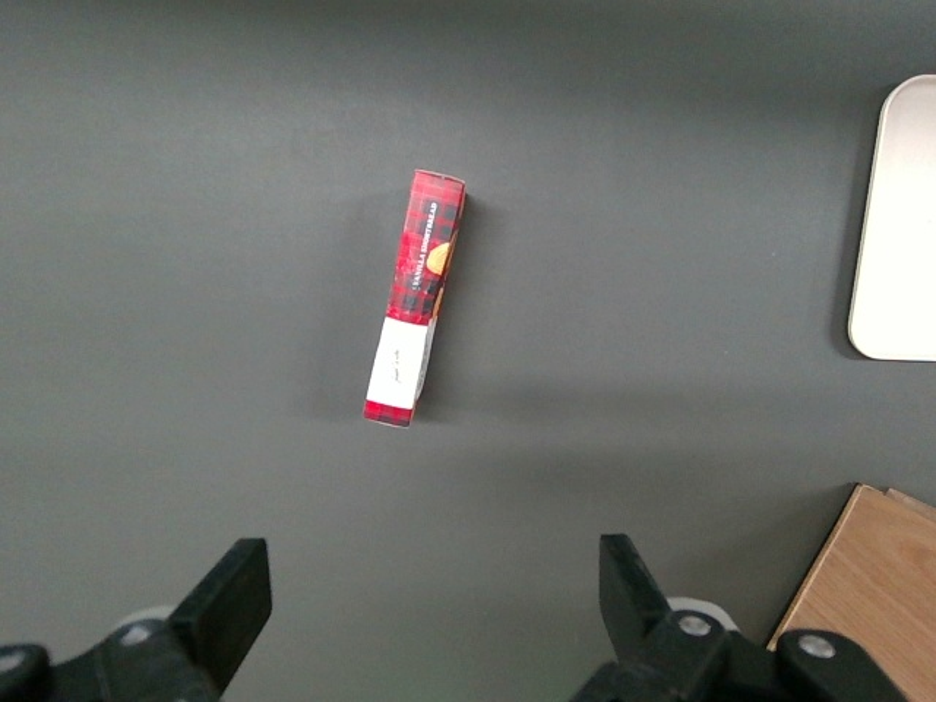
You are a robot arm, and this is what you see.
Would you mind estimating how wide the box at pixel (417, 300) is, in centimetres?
4.4 centimetres, roughly.
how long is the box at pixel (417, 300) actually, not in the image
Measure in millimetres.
221 millimetres, roughly.
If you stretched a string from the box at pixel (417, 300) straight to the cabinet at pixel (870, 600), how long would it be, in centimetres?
Around 49.8 centimetres.
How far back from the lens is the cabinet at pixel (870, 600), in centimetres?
Approximately 52.0 centimetres.
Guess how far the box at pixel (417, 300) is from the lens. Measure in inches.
Roughly 19.2 inches.
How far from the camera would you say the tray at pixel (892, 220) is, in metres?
Estimated at 0.533 metres.
